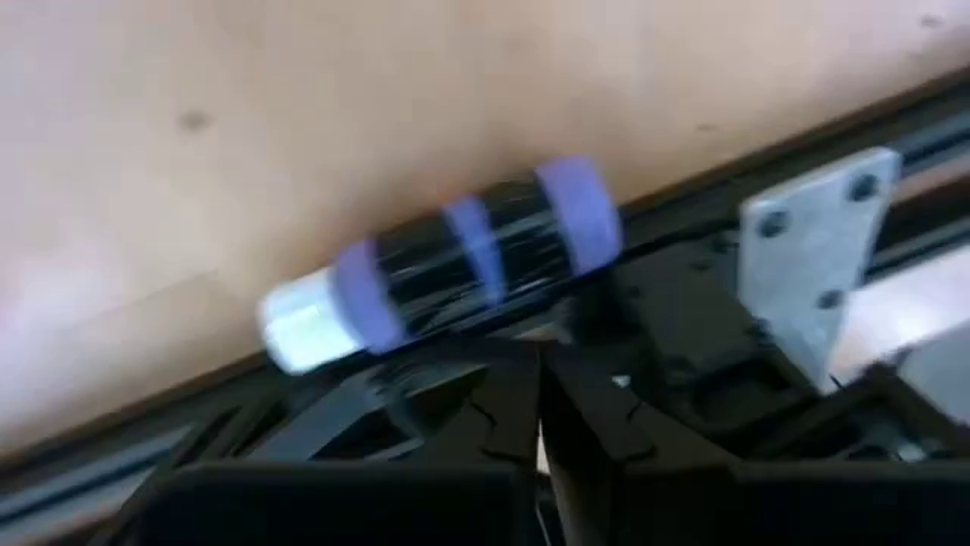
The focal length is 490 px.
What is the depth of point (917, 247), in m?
0.17
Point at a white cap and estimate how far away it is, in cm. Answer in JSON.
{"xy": [308, 334], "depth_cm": 13.2}
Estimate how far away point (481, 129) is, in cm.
13.6
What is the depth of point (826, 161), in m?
0.14
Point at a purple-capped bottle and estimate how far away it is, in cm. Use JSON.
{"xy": [523, 235], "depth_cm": 12.3}
